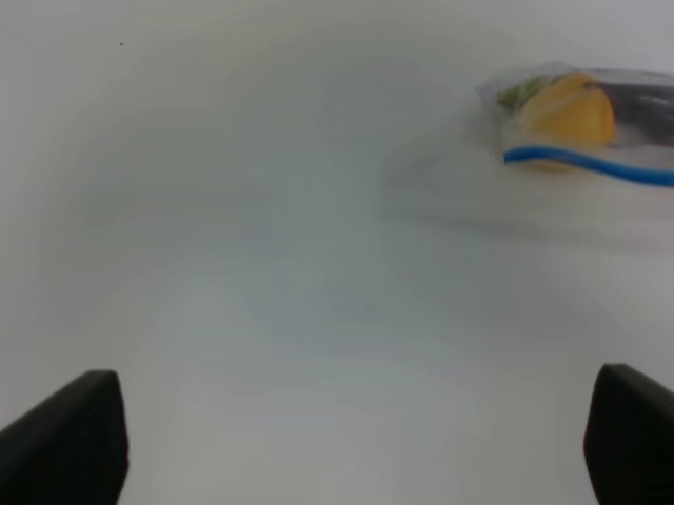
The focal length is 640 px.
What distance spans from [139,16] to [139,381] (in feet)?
1.218

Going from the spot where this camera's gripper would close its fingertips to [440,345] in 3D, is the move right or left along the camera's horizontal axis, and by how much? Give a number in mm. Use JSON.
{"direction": "right", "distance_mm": 70}

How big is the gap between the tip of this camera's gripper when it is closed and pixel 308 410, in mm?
344

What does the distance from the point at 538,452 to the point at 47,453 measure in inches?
15.93

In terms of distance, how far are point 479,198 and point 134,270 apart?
0.287 meters

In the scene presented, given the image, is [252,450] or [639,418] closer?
[639,418]

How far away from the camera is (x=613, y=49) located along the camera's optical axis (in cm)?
59.0

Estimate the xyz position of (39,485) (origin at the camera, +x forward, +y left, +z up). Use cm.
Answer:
(9.3, 4.4, -3.3)

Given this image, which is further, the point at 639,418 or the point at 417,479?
the point at 417,479

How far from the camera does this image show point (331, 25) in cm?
63.0

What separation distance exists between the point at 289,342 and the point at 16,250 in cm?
23.6

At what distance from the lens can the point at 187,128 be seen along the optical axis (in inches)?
22.52

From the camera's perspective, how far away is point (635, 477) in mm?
105

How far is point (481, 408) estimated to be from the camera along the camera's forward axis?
1.502 feet

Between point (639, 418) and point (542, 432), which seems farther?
point (542, 432)

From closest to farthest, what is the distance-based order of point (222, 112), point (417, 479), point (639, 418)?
point (639, 418) < point (417, 479) < point (222, 112)

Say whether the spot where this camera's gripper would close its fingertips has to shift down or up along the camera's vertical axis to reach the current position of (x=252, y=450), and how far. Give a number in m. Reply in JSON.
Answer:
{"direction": "down", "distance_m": 0.104}

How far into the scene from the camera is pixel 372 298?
49.8 cm

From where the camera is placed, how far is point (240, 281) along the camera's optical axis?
19.92 inches

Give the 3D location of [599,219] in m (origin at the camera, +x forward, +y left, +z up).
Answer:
(0.521, -0.208, 0.030)

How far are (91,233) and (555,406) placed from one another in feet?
1.264

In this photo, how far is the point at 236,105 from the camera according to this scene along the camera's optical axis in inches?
22.94

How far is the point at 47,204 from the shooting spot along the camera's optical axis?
1.770ft

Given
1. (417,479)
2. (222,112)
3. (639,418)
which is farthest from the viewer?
(222,112)

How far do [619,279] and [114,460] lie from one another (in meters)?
0.458

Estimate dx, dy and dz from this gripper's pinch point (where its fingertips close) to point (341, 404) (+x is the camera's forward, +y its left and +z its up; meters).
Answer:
(0.335, 0.004, -0.076)

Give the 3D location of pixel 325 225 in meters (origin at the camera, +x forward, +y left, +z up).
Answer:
(0.527, 0.014, 0.026)
